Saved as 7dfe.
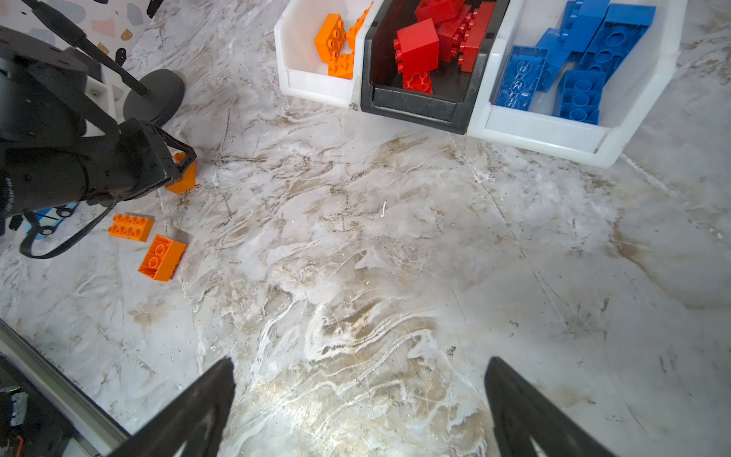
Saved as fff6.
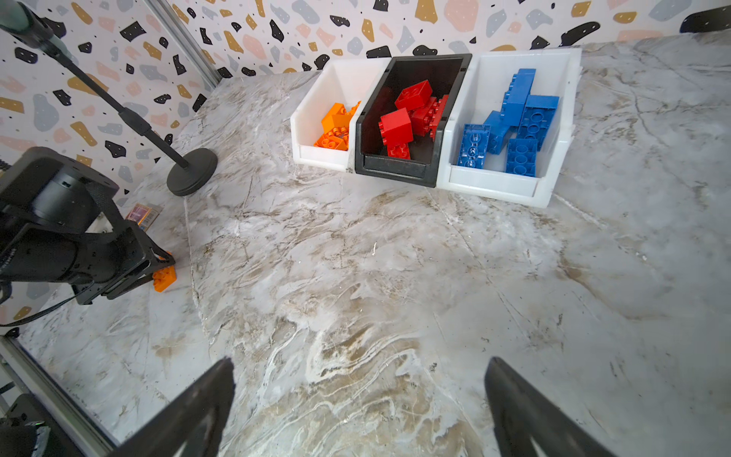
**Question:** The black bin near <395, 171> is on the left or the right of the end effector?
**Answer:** right

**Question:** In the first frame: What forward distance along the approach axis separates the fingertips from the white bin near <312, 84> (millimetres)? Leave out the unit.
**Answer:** 294

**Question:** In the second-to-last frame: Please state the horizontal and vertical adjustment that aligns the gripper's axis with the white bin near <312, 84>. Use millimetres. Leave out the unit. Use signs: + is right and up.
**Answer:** -54, 92

